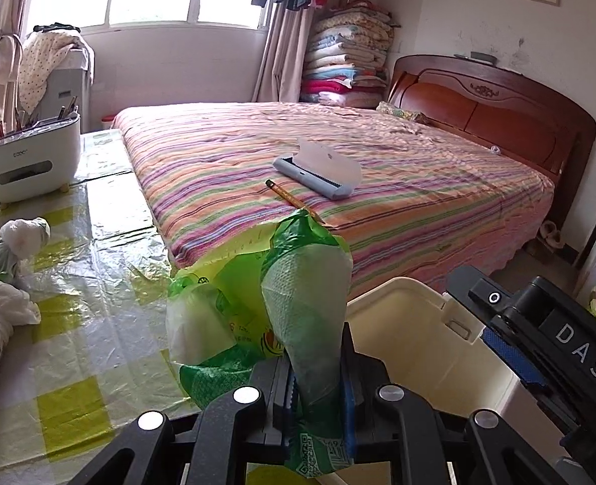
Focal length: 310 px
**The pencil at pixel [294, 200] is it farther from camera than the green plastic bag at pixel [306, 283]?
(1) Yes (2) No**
(1)

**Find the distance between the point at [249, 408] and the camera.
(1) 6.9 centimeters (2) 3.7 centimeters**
(1)

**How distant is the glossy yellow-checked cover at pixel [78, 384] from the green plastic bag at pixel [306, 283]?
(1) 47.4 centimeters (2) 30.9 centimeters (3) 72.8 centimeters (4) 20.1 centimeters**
(4)

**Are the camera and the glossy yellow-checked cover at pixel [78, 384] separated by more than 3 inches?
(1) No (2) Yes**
(2)

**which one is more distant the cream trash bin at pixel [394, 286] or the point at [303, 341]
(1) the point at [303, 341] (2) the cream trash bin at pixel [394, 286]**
(2)

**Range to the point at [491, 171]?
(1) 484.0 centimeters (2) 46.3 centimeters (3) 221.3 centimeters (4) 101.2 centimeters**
(4)

